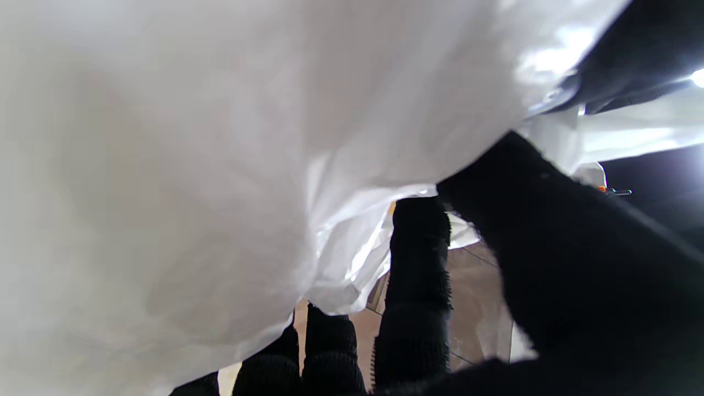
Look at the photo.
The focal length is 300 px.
**Find out if the spot at [484, 257] is farther than 30cm from the camera
(Y/N)**
Y.

**How far off is the spot at [371, 342] from whoever took this picture? Use centimetres.**
54.9cm.

**Estimate the true distance between the spot at [371, 342] and the spot at [484, 257]. Use centimetres.**
34.8cm.

